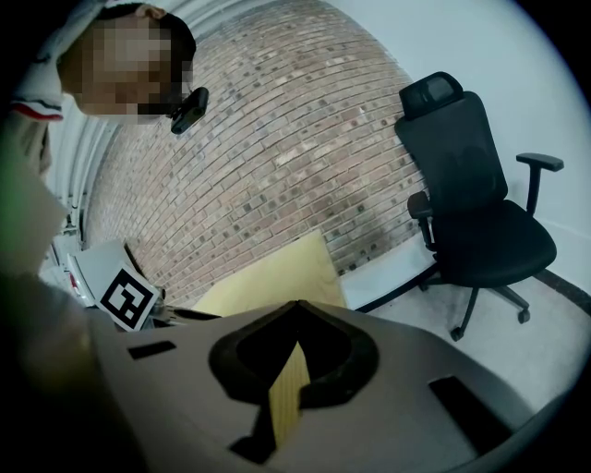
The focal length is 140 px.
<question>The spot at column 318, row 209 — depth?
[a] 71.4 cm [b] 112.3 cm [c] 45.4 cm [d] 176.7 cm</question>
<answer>a</answer>
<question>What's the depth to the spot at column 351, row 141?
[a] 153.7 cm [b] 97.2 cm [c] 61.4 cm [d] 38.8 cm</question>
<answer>c</answer>
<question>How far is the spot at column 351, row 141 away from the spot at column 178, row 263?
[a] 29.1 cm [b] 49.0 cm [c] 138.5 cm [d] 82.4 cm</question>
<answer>c</answer>
